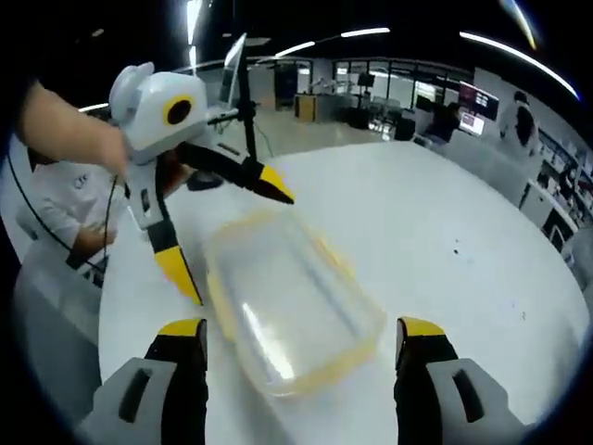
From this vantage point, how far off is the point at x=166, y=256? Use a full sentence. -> The z-distance from the camera to the point at x=166, y=256 is 0.120 metres.
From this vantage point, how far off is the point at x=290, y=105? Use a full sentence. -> The z-distance from the camera to the point at x=290, y=105 is 4.878 metres.
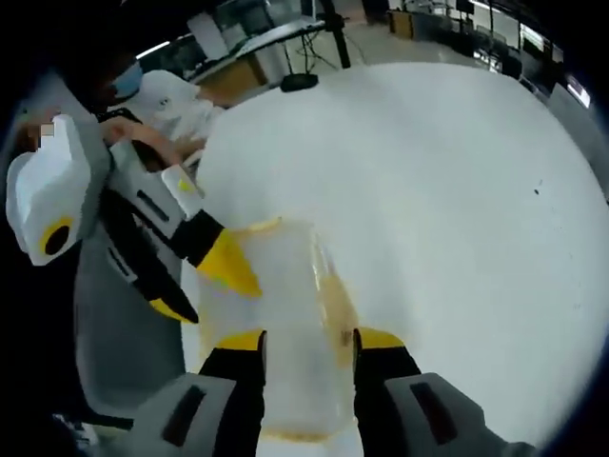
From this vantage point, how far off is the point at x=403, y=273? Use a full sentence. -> The z-distance from the camera to the point at x=403, y=273 is 0.187 metres.
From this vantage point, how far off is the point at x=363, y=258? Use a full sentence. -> The z-distance from the camera to the point at x=363, y=258 is 0.206 metres.
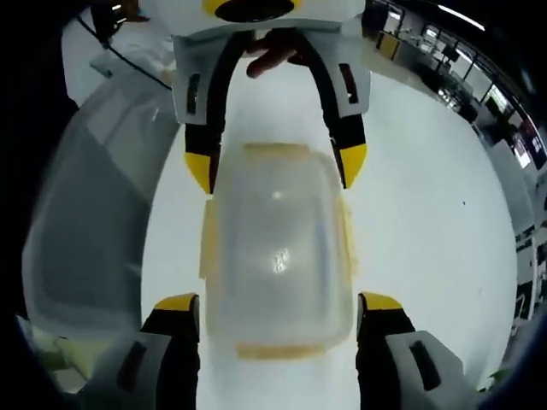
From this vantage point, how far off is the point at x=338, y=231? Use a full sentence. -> The z-distance from the camera to the point at x=338, y=231 is 0.210 metres.
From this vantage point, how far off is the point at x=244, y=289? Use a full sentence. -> The z-distance from the camera to the point at x=244, y=289 is 0.183 metres.
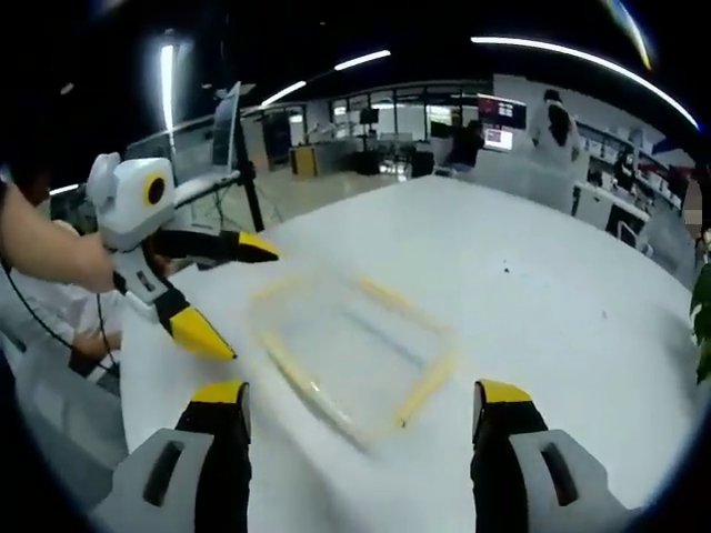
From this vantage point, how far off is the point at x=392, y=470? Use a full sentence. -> The z-distance from the camera to the point at x=392, y=470 is 0.139 metres.
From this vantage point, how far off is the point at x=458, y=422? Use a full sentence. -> The z-distance from the camera to the point at x=458, y=422 is 0.167 metres.
